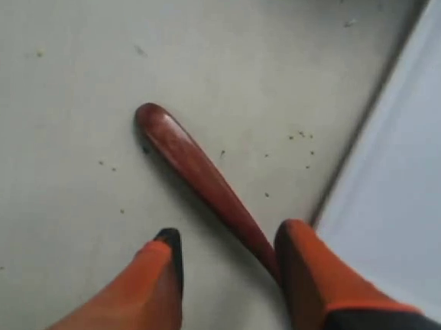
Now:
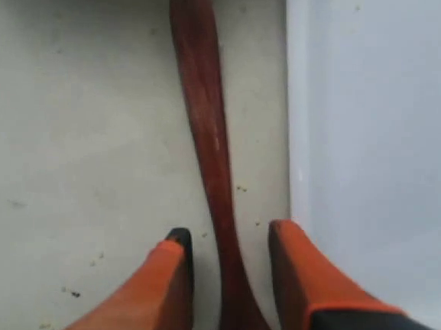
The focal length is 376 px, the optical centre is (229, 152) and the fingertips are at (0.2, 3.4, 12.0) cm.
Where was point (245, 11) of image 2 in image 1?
[380, 8]
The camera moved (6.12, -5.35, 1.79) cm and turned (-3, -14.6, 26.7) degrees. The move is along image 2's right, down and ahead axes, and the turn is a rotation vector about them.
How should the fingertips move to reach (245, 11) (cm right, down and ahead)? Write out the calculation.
Same point in image 1: (380, 8)
Lens distortion: small
With the camera's turn undone = (380, 8) rotated by (3, 14.6, -26.7) degrees = (404, -119)
Disparity in x = 404 - 245 = 159 px
Pixels from centre = 404 - 229 = 175 px
Depth = (focal length · move right - pixels from centre · move ahead) / disparity = (376 · 6.12 - 175 · 1.79) / 159 = (2301.12 - 313.25) / 159 = 1987.87 / 159 = 12.5 cm
Right of the camera = (x - centre x) · depth / focal length = (245 - 229) · 12.5 / 376 = 0.5 cm
Down from the camera = (y - centre y) · depth / focal length = (11 - 152) · 12.5 / 376 = -4.7 cm
From the fingertips = (right, down, depth) - fingertips = (0.5, -4.7, 12.5) - (0.2, 3.4, 12.0) = (0.3, -8.1, 0.5) cm
Would the fingertips close on that exact spot? no
